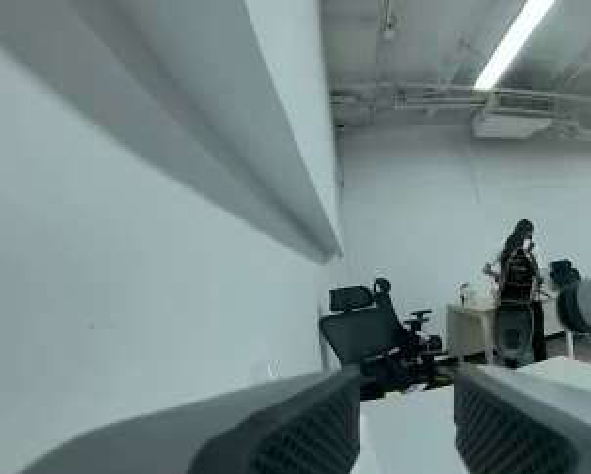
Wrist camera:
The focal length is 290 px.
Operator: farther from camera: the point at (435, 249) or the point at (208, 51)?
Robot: The point at (435, 249), it's more distant.
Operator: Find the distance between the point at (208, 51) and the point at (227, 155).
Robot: I get 0.309 meters.
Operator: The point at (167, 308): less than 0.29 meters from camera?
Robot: no
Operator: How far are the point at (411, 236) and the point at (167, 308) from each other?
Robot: That's roughly 3.179 meters.
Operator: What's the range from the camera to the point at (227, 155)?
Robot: Somewhere near 0.703 meters.
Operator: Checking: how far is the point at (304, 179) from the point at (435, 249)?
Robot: I get 2.703 meters.
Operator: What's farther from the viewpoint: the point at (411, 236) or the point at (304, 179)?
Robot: Looks like the point at (411, 236).
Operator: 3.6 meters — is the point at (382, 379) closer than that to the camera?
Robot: yes
